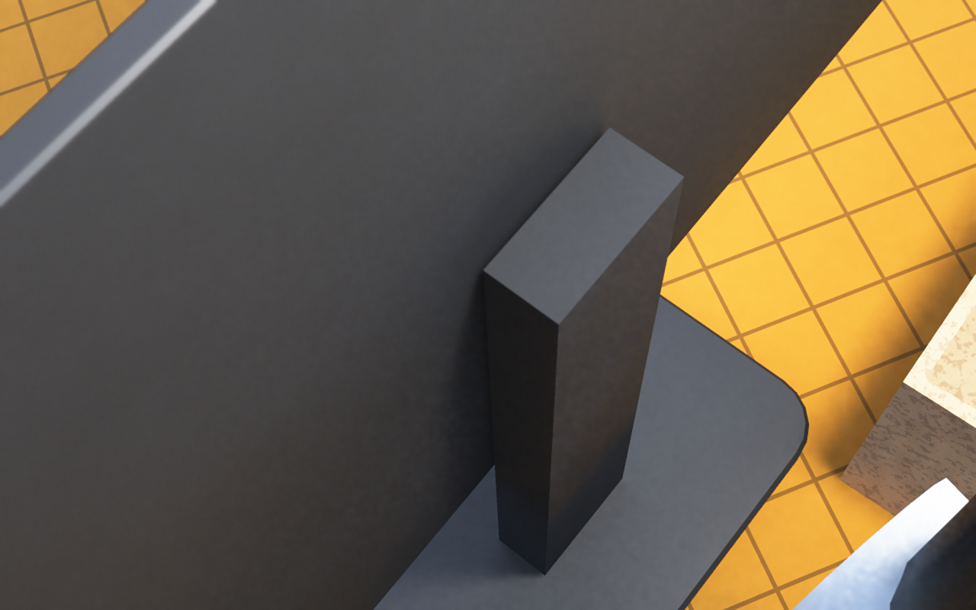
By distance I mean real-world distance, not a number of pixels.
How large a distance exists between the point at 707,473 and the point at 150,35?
470mm

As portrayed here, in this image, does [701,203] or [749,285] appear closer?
[701,203]

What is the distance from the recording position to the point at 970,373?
26.14 inches

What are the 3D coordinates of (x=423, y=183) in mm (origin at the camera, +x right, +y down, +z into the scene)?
(-14, -26, 317)

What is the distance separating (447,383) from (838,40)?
26.3cm

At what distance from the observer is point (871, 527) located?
2.096 ft

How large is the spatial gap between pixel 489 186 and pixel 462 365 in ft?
0.287

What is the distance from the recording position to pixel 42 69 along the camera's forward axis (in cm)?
74.5

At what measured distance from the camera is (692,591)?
620 mm

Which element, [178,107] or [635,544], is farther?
[635,544]

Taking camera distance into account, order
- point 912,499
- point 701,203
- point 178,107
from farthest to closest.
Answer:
1. point 912,499
2. point 701,203
3. point 178,107

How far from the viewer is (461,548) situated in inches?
24.76

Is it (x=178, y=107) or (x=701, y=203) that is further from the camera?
(x=701, y=203)

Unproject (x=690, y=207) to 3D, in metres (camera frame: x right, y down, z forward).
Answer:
(0.076, -0.037, 0.554)

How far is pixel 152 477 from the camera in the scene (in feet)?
0.958

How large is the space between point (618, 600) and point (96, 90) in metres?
0.457

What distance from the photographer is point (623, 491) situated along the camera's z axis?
638 millimetres

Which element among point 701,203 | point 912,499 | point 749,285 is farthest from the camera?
point 749,285

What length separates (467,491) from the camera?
531mm

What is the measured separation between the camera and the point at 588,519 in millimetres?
630

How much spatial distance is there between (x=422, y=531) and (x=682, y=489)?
6.54 inches

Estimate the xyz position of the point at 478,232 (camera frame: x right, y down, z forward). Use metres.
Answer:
(-0.002, -0.018, 0.367)

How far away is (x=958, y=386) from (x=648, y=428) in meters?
0.143
